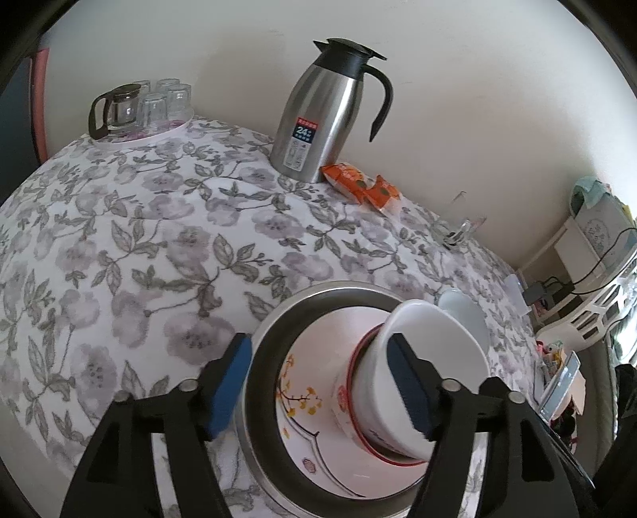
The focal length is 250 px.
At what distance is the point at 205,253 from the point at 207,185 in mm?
135

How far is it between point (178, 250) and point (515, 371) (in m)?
0.61

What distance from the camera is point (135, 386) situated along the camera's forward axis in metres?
0.16

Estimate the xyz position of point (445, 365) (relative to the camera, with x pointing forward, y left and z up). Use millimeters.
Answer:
(166, -102, -73)

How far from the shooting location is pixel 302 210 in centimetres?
36.6

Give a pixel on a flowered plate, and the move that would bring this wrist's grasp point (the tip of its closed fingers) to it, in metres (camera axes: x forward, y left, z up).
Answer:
(303, 399), offset (0.051, 0.012, -0.067)

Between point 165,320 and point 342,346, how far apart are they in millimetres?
178

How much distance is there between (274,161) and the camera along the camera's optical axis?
16.31 inches

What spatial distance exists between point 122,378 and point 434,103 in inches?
26.99

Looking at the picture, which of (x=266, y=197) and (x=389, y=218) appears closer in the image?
(x=266, y=197)

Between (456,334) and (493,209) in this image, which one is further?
(493,209)

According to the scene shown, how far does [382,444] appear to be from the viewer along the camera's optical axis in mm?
116

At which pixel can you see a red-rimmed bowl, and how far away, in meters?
[350,403], 0.132 meters

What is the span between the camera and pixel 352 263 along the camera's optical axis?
1.134 ft

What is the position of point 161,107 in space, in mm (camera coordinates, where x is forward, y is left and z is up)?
(334, 320, 339)

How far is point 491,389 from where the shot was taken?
107mm

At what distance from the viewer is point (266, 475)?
11.8 cm

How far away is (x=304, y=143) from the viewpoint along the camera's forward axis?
365 millimetres
